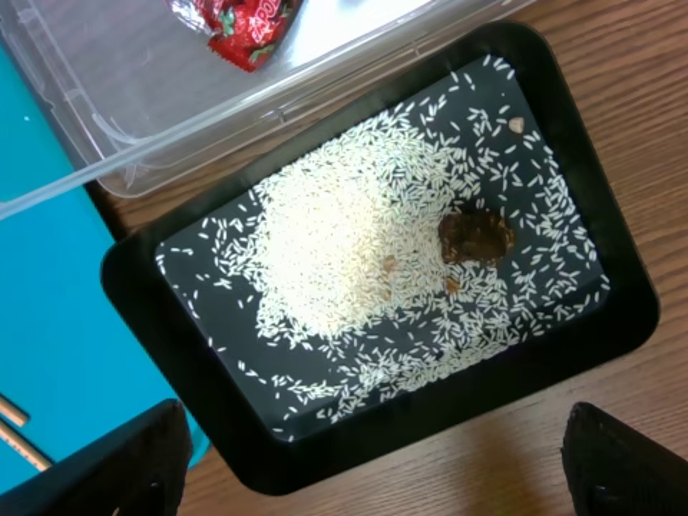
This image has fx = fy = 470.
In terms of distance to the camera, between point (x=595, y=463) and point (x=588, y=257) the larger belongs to point (x=588, y=257).
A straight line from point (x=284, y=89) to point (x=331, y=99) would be twenty-eight millimetres long.
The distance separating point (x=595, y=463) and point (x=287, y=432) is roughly two hundred eighty-one millimetres.
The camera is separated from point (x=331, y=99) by two hundred sixty-six millimetres.
